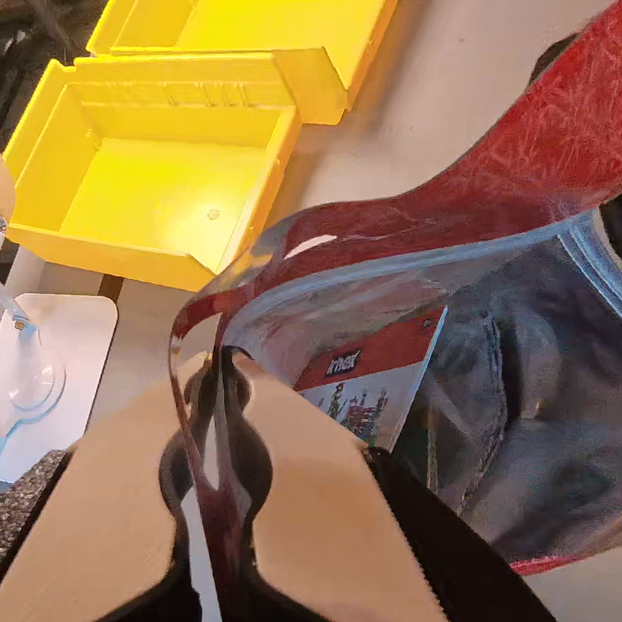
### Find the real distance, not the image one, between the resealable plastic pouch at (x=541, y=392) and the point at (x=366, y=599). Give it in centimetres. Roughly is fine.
10

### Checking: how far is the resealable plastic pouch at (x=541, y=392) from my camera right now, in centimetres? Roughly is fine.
15

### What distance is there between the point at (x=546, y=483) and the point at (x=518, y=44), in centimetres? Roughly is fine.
56

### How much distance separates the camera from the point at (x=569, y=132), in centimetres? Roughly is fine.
15

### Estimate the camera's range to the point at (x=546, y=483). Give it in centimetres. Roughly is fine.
14

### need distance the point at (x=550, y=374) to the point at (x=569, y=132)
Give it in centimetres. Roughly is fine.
6

